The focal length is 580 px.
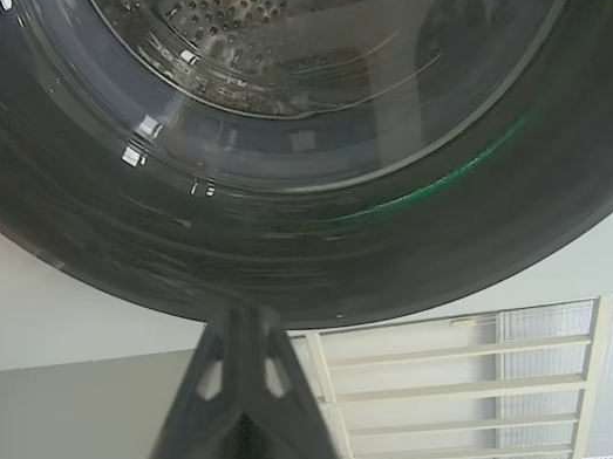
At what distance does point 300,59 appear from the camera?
372mm

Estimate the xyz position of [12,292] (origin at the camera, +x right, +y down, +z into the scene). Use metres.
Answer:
(-0.244, 0.053, 0.451)

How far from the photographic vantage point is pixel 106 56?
1.171 ft

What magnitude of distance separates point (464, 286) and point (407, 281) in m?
0.036

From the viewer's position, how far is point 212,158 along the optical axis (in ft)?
1.269

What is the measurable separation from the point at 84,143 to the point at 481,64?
24.6 cm

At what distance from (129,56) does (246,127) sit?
0.296ft

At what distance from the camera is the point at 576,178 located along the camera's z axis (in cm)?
34.0

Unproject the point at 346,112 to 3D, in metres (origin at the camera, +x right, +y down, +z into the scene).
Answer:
(0.026, -0.077, 0.383)

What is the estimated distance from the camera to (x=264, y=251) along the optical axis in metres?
0.381

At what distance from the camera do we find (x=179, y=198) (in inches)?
14.67

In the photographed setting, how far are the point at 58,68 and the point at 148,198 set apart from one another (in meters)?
0.098

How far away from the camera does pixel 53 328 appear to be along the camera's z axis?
47.9cm

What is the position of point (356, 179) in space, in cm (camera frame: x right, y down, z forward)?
(3.2, -3.2, 37.7)

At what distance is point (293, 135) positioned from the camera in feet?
1.282

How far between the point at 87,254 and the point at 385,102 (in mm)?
219

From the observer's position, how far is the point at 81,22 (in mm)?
345

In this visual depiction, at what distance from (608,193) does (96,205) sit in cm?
30.3
